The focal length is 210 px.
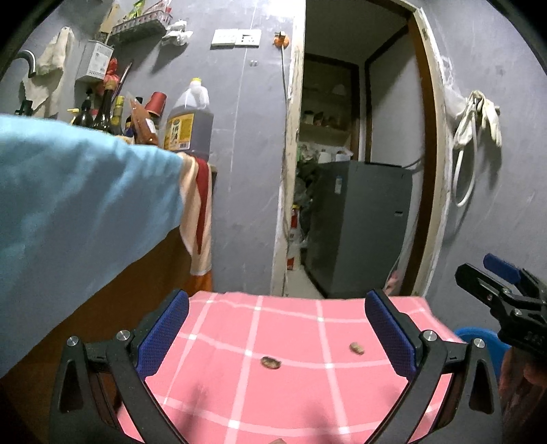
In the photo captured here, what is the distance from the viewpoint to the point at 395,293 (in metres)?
1.062

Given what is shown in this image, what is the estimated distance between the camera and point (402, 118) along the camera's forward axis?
44.87 inches

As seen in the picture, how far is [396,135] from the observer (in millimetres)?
1246

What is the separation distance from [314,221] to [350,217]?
44.7 cm

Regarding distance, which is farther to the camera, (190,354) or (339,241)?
(339,241)

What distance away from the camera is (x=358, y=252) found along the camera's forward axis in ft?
3.690

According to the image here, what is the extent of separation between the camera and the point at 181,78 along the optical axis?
0.524 metres

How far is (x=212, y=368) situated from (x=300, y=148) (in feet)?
6.161

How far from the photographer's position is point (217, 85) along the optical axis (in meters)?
0.547

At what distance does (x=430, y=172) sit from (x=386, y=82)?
3.535ft

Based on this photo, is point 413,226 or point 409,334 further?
point 413,226

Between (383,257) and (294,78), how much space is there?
107.8 cm

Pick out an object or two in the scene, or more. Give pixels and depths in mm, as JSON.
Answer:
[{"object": "pink checked tablecloth", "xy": [291, 392], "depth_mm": 178}]

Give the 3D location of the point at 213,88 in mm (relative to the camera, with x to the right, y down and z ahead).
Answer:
(-201, -464, 548)

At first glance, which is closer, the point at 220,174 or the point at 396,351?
the point at 396,351

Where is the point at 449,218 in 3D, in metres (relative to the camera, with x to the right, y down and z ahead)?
(0.808, -0.055, 0.724)

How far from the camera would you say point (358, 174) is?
1.013 metres

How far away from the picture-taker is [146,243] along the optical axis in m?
0.216
